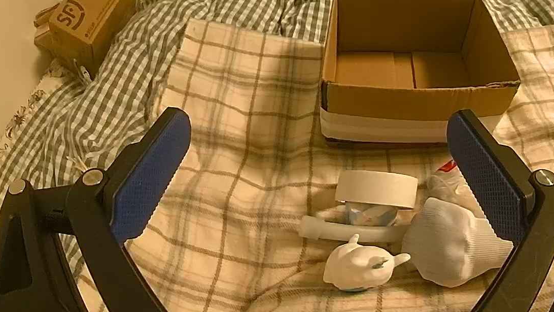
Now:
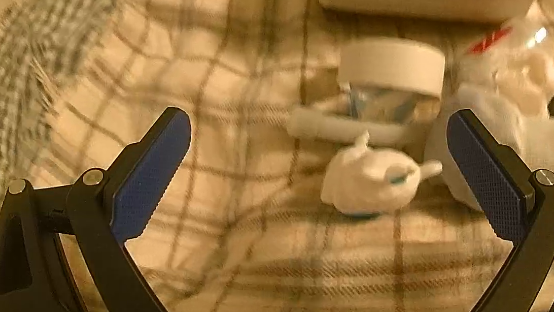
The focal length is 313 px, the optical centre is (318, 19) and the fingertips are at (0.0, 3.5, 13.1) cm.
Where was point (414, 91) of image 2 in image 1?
[393, 206]
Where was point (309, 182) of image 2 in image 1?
[314, 269]
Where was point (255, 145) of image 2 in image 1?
[272, 242]
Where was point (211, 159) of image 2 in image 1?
[236, 251]
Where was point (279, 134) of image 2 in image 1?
[291, 235]
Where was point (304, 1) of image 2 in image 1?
[309, 130]
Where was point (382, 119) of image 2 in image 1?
[369, 224]
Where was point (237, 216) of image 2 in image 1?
[257, 293]
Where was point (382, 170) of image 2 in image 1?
[365, 259]
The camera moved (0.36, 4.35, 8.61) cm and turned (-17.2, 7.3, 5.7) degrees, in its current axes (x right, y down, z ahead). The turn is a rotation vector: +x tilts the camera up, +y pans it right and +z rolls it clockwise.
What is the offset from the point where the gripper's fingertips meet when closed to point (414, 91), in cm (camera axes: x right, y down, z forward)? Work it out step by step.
Same point in image 1: (393, 206)
Lens distortion: too large to triangulate
Depth by eye ≈ 17.7 cm
Right of the camera ≈ 5.7 cm
Down from the camera ≈ 4.3 cm
Offset = (right, down, depth) − fingertips = (5.7, 4.3, 17.7) − (0.0, 3.5, 13.1) = (5.7, 0.8, 4.6) cm
Is that point where the fingertips would close? no
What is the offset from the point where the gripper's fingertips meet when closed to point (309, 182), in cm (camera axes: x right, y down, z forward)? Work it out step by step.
Same point in image 1: (314, 269)
Lens distortion: too large to triangulate
Depth by eye ≈ 19.8 cm
Right of the camera ≈ -0.6 cm
Down from the camera ≈ 11.3 cm
Offset = (right, down, depth) − fingertips = (-0.6, 11.3, 19.8) − (0.0, 3.5, 13.1) = (-0.6, 7.8, 6.7) cm
Is that point where the fingertips would close? no
